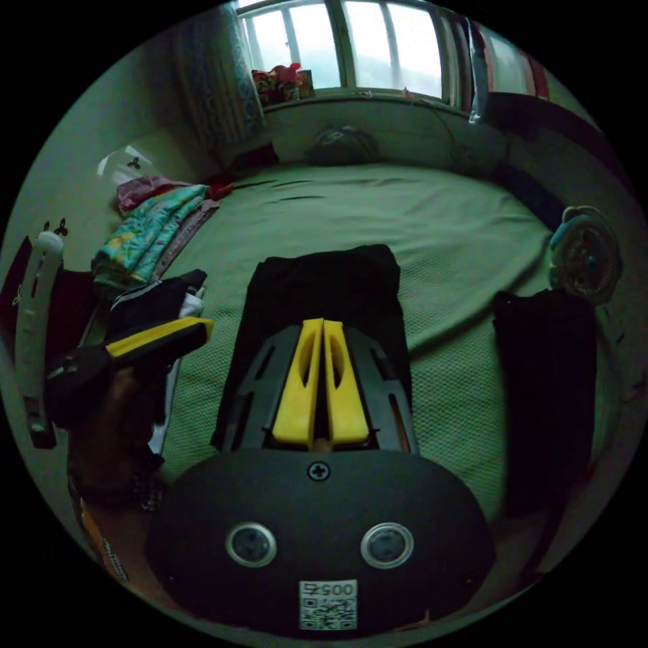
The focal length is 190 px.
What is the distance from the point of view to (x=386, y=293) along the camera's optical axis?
316 millimetres

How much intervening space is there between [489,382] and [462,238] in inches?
15.99

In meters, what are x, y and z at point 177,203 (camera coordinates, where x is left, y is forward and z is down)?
(0.588, 0.509, -0.497)

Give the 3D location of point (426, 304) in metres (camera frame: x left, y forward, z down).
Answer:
(-0.193, 0.330, -0.047)

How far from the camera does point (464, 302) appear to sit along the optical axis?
31.9 cm

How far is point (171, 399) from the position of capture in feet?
0.946

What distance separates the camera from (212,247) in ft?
1.772

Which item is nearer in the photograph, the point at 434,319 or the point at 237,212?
the point at 434,319

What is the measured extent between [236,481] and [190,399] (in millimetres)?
348

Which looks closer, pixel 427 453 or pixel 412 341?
pixel 427 453

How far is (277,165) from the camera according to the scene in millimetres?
1043

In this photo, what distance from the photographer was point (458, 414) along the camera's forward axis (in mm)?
230

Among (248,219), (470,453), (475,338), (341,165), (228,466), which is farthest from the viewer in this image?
(341,165)

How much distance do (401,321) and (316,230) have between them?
0.354 meters

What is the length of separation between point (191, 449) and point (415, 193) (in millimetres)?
1048

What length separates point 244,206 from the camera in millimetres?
688

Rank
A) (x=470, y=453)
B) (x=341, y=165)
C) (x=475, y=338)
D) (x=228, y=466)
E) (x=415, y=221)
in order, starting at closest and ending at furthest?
1. (x=228, y=466)
2. (x=470, y=453)
3. (x=475, y=338)
4. (x=415, y=221)
5. (x=341, y=165)

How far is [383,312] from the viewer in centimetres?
31.1

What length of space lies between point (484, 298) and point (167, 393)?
662mm

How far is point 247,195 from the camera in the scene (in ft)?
2.540

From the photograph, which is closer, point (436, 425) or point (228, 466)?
point (228, 466)

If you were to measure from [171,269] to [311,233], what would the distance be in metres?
0.525

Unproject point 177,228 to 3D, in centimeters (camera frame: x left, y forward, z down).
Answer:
(58.2, 54.2, -39.4)
